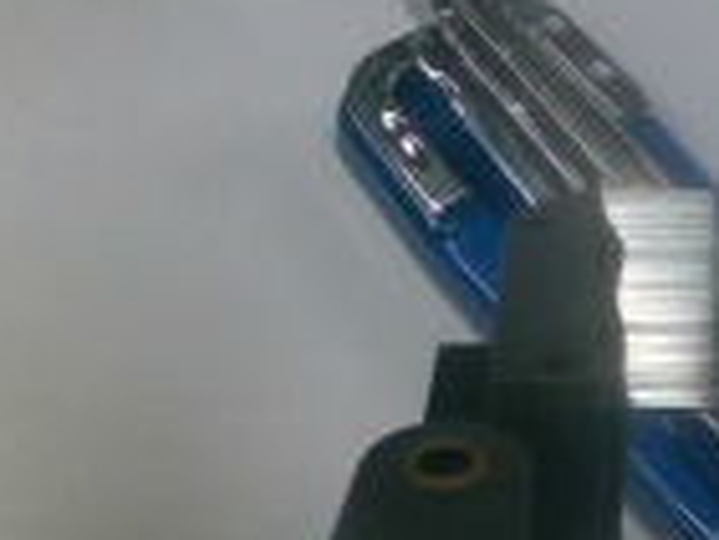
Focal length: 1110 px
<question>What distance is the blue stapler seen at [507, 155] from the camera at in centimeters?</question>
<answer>20.5 centimeters</answer>
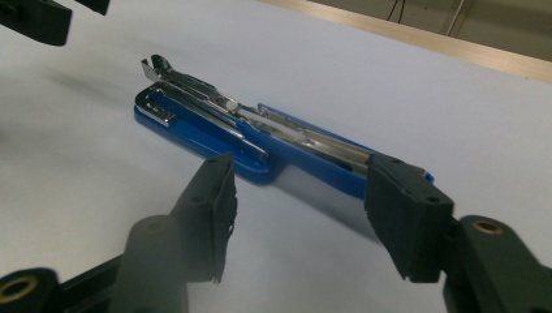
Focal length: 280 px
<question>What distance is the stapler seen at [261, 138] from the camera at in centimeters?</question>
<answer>17.2 centimeters</answer>
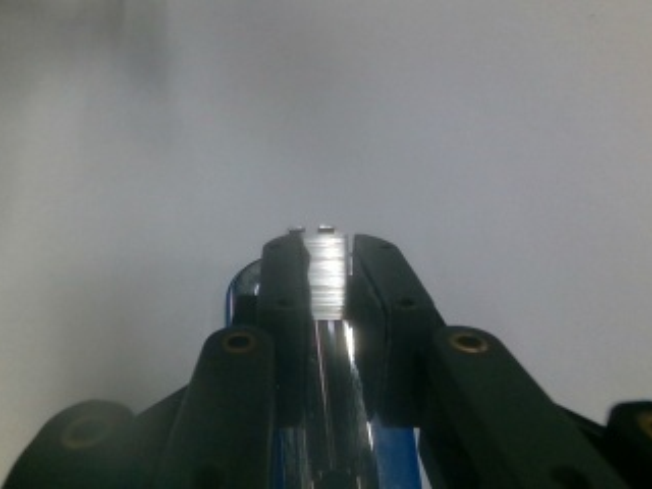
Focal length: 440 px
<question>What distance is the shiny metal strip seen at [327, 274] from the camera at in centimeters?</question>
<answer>9.3 centimeters</answer>
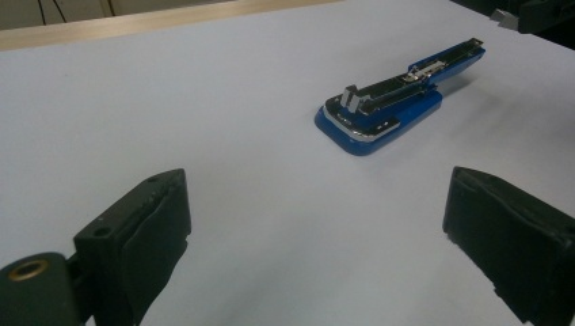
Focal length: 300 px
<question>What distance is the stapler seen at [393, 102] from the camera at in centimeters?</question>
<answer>24.4 centimeters</answer>
